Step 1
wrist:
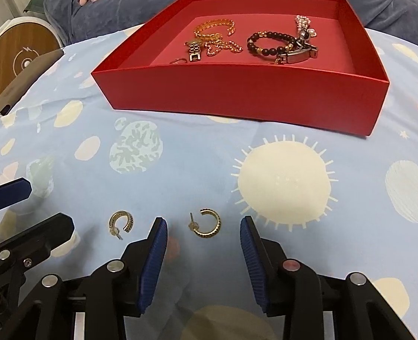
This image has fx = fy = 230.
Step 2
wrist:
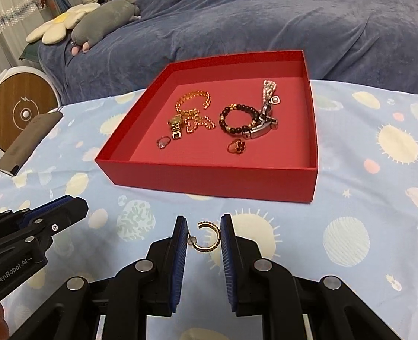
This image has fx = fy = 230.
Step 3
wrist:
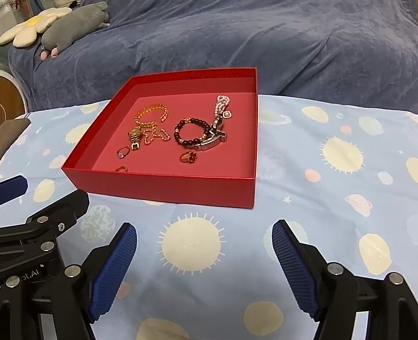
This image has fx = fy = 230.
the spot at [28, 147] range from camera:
0.383 metres.
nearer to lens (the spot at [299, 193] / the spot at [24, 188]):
The spot at [24, 188].
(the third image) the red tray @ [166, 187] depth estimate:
0.235 metres.
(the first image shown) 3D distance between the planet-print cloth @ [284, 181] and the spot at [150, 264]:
0.095 metres.
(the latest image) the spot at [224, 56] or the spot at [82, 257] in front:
The spot at [82, 257].
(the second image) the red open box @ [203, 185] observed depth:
0.223 metres.
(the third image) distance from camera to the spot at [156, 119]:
0.375 metres.
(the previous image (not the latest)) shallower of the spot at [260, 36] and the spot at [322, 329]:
The spot at [322, 329].
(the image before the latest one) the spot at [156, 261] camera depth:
0.085 metres.
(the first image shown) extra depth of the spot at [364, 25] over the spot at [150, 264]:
0.385 metres.
